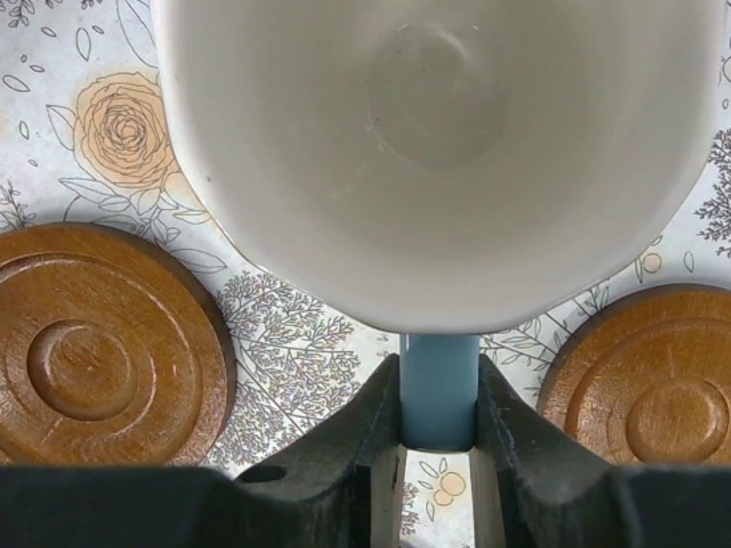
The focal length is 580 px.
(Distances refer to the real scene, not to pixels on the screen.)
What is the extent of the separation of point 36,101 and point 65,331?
0.081 meters

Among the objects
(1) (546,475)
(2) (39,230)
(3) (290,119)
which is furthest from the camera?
(2) (39,230)

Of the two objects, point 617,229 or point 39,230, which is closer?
point 617,229

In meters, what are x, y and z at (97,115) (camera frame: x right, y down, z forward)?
(-0.091, -0.054, 0.212)

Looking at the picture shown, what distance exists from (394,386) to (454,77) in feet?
0.198

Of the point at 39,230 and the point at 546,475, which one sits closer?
the point at 546,475

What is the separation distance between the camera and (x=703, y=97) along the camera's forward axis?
8.1 cm

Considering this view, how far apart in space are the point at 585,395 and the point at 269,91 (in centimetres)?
17.0

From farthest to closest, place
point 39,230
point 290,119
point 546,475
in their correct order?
point 39,230, point 290,119, point 546,475

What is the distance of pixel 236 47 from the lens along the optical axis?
0.086m

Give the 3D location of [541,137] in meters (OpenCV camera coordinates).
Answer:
(0.028, -0.022, 0.090)

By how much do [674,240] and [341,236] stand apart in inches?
6.26

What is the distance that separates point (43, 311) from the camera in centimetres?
22.2

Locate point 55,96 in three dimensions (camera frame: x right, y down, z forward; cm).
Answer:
(-10.4, -6.0, 21.2)

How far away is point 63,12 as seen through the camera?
206mm

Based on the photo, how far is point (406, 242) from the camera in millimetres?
93

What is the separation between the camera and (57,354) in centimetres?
22.9

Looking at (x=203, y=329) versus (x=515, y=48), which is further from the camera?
(x=203, y=329)

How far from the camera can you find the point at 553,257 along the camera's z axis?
0.089 meters

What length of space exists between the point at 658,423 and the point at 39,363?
0.236 meters

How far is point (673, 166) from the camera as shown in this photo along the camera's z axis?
84 millimetres

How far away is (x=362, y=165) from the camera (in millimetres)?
94
